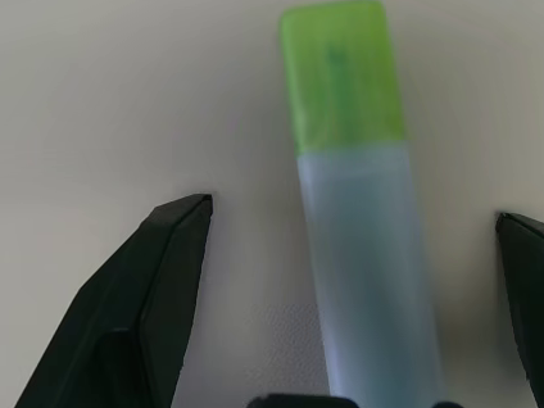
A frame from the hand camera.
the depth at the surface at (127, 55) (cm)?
13.5 centimetres
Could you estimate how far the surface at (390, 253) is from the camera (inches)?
4.1 inches
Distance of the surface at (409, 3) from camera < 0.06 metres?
no
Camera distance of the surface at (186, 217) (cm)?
10.7 centimetres
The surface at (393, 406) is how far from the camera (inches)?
4.0 inches
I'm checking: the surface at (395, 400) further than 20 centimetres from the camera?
no
